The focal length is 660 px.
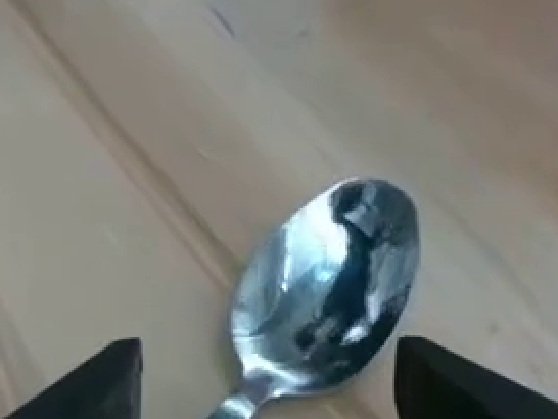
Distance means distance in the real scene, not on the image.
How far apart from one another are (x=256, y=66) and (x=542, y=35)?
97mm

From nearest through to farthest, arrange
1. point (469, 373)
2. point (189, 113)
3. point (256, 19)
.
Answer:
point (469, 373) → point (189, 113) → point (256, 19)

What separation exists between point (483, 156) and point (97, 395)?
0.152 meters

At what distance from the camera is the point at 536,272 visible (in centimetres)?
17.6

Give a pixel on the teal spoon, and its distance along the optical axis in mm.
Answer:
[276, 366], 151 mm

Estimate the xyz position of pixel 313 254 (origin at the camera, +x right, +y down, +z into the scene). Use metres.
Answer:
(0.008, 0.011, 0.165)

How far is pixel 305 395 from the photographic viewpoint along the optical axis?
14.9cm

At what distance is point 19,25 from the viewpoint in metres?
0.233

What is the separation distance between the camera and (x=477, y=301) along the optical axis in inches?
6.67

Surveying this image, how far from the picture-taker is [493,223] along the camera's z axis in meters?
0.185

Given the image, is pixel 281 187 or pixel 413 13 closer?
pixel 281 187

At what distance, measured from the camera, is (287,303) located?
0.521 ft

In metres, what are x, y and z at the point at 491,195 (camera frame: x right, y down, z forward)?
(0.059, -0.004, 0.191)

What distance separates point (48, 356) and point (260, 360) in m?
0.052

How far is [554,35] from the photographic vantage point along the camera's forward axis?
23.6 cm

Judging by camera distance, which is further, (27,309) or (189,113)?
(189,113)

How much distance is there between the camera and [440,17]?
0.241 metres

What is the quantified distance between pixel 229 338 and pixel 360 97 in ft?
0.308
